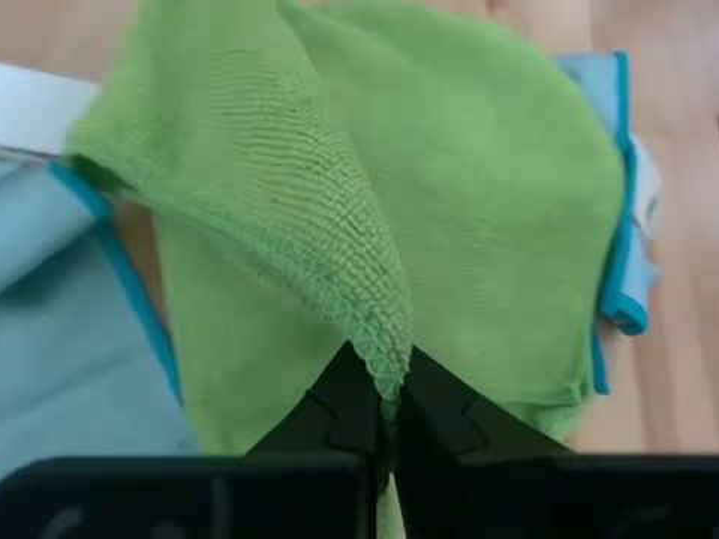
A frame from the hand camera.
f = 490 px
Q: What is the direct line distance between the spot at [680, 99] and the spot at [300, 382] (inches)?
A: 12.6 inches.
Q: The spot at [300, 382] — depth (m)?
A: 0.141 meters.
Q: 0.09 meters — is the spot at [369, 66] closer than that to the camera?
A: No.
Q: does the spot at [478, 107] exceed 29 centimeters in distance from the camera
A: No.
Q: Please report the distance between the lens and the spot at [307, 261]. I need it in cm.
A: 9.4 centimeters.
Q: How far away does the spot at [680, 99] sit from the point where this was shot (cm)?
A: 32.1 centimeters.
